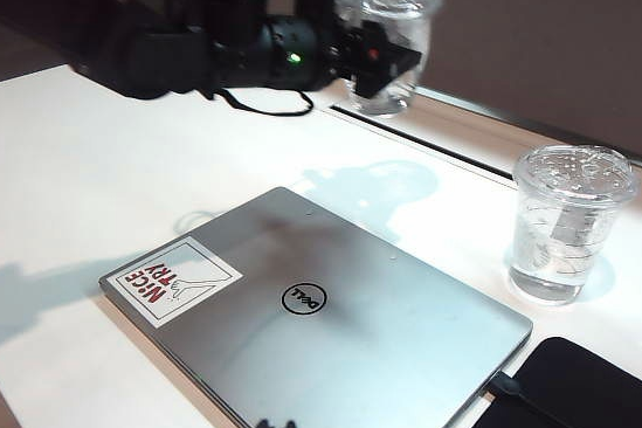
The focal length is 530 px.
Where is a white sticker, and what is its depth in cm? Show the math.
Pixel: (165, 284)
Edge pixels: (132, 303), (214, 254)
Apparent span = sqrt((214 - 132)**2 + (303 - 254)**2) = 96 px
Actual span ~ 8.9 cm
Depth = focal length * actual span / apparent span = 530 * 8.9 / 96 = 49.1 cm
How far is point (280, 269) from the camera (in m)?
0.502
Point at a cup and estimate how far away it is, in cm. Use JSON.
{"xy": [573, 186], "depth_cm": 41.9}
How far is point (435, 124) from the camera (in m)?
0.791
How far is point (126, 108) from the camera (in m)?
0.856
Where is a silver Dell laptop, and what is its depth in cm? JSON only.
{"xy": [301, 319], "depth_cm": 45.0}
